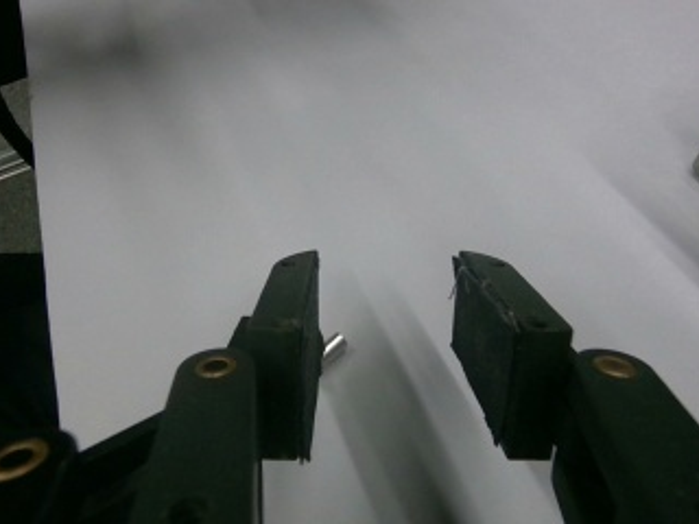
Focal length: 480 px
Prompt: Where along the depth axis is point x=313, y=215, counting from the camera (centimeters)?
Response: 14.9 cm

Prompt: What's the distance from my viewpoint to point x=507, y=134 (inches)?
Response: 6.2 in

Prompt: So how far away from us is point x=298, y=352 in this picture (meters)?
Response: 0.070 m

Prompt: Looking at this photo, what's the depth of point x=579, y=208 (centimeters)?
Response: 13.9 cm

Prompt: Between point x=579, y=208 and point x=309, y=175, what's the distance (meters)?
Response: 0.084 m

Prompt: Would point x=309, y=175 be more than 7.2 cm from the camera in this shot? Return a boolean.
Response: true

